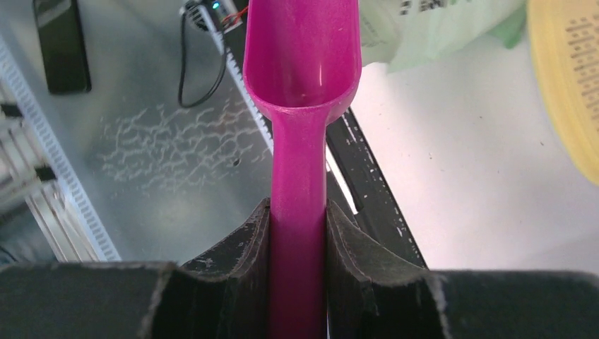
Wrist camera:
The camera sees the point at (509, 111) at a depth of 0.40 m.
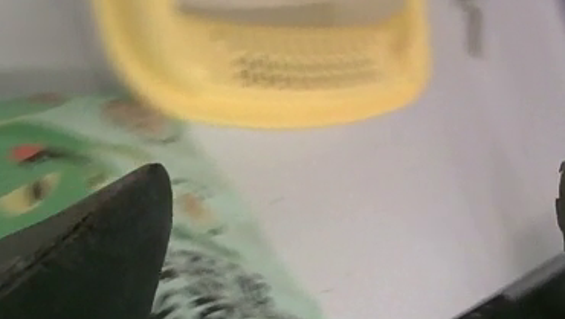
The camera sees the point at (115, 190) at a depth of 0.13 m.
